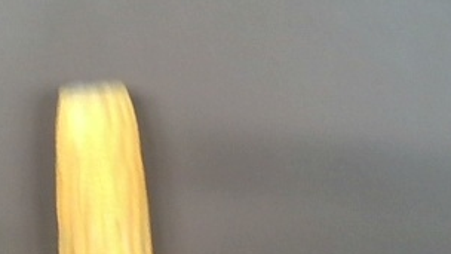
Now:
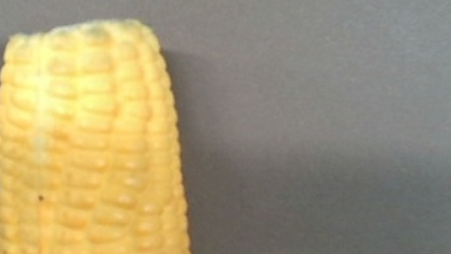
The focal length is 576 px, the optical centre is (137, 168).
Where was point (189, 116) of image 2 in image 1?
[145, 122]
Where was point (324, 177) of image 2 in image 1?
[213, 150]
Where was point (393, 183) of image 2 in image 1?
[249, 153]
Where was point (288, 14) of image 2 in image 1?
[192, 71]
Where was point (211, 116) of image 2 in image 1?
[156, 122]
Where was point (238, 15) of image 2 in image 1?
[167, 73]
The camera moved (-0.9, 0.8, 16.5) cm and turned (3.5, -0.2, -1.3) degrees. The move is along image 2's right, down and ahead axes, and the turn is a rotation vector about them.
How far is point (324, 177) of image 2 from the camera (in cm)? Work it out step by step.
Match in image 1: (213, 150)
Lens distortion: small
Corrected for the turn = (213, 150) rotated by (-3.5, 0.2, 1.3) degrees = (215, 187)
Disparity in x = 215 − 324 = -109 px
Pixels from centre = 215 − 137 = 78 px
Depth = (focal length × move right − pixels from centre × move ahead) / disparity = (576 × (-0.9) − 78 × 16.5) / (-109) = (-518.4 − 1287) / (-109) = -1805.4 / (-109) = 16.6 cm
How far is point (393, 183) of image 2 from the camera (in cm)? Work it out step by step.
Match in image 1: (249, 153)
Lens distortion: small
Corrected for the turn = (249, 153) rotated by (-3.5, 0.2, 1.3) degrees = (251, 191)
Disparity in x = 251 − 393 = -142 px
Pixels from centre = 251 − 137 = 114 px
Depth = (focal length × move right − pixels from centre × move ahead) / disparity = (576 × (-0.9) − 114 × 16.5) / (-142) = (-518.4 − 1881) / (-142) = -2399.4 / (-142) = 16.9 cm
